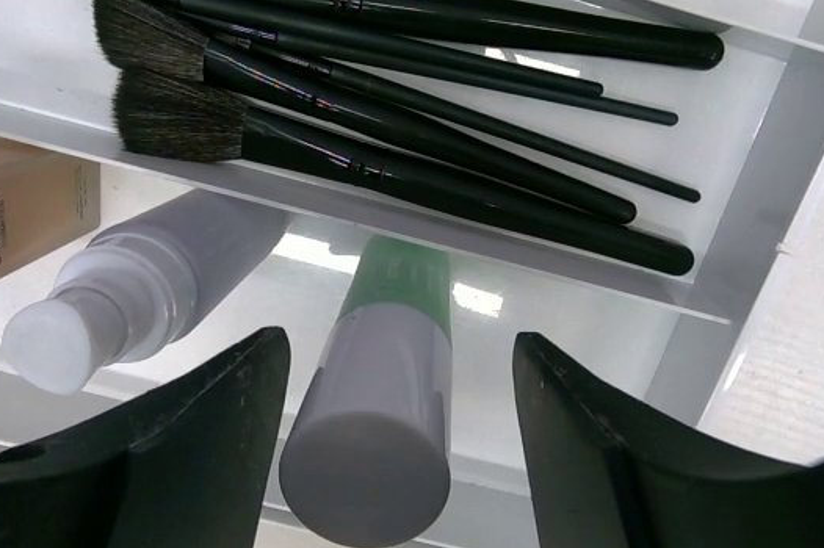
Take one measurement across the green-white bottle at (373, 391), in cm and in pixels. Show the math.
True size ≈ 2.7 cm
Endpoints: (309, 390), (450, 394)
Size in pixels = sqrt((450 - 309)^2 + (394 - 390)^2) = 141 px
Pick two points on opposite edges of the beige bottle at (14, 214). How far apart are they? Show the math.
True size ≈ 3.7 cm
Endpoints: (14, 141), (14, 270)
Size in pixels = 270 - 141 = 129 px
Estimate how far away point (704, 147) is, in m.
0.20
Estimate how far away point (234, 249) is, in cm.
16.4
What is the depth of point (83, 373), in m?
0.11
